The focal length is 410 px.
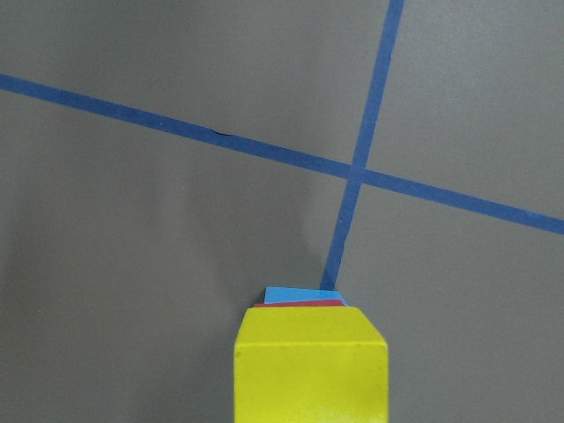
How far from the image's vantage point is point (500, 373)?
28.5 centimetres

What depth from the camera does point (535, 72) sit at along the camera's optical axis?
281 mm

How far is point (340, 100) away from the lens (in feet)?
0.92

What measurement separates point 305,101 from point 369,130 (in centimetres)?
4.8

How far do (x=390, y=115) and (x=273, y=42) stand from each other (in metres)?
0.09

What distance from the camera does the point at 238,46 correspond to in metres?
0.28

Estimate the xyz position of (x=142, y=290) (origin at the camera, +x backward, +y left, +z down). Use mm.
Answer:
(-279, 95, 53)

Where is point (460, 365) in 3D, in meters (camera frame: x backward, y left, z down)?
(-0.285, -0.124, 0.106)

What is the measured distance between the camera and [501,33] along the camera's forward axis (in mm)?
280

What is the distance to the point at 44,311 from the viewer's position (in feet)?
0.91

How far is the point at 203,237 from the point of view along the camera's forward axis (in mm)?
279

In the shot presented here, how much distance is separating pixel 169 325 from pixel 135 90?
0.16 metres

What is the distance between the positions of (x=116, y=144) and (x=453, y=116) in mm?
230

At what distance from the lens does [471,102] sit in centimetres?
28.1

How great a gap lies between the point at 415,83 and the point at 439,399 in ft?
0.72

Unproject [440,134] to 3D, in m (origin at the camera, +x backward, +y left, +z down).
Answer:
(-0.281, -0.109, -0.054)

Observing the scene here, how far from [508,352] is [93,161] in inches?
12.41

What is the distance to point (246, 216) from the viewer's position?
0.28 m
